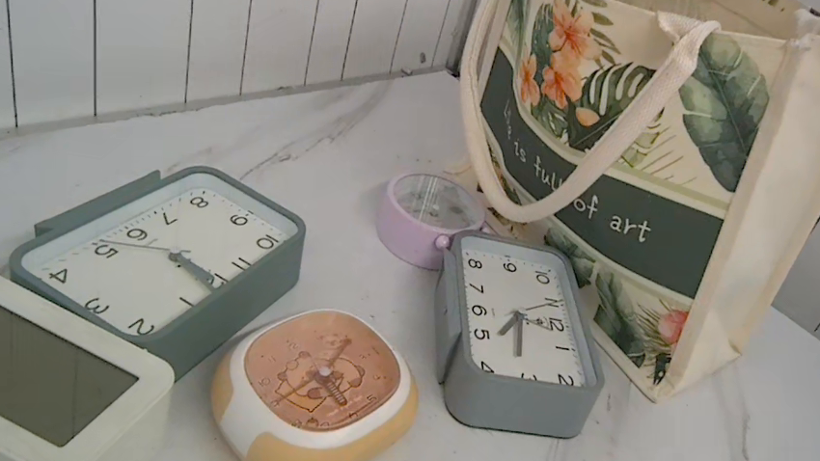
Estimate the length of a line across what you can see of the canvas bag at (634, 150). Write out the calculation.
True span ≈ 29.1 cm
Edge pixels: (463, 59), (804, 242)
Span in pixels = √((804 - 463)² + (242 - 59)²) = 387 px
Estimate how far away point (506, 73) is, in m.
0.499
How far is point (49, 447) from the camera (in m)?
0.268
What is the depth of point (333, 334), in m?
0.379
